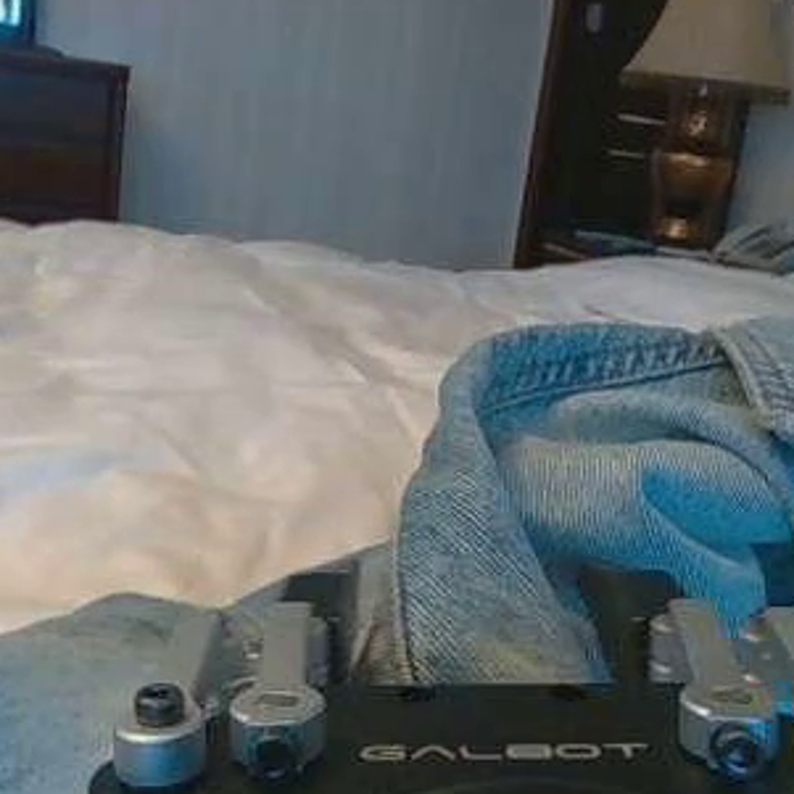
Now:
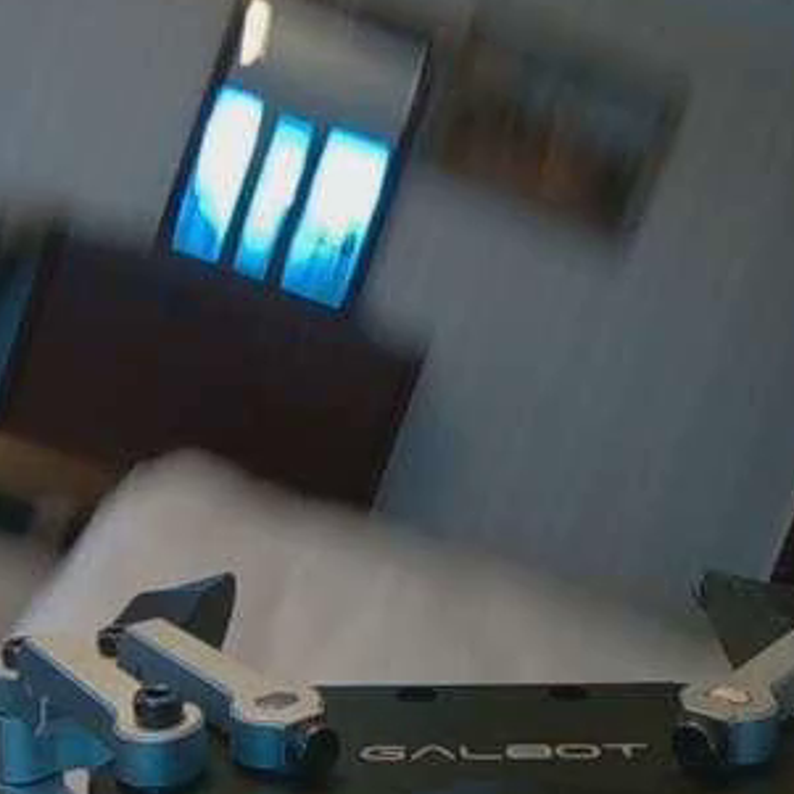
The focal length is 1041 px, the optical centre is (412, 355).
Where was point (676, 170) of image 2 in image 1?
out of view
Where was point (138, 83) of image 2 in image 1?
out of view
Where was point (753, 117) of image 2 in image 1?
out of view
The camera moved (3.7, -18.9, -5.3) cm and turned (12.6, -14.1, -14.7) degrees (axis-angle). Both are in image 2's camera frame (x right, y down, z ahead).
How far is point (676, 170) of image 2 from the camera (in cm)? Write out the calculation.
In image 1: out of view, so can't triangulate
Depth by eye ~ 361.4 cm
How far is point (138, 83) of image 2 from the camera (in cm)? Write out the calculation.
In image 1: out of view, so can't triangulate
Depth by eye ~ 339.3 cm
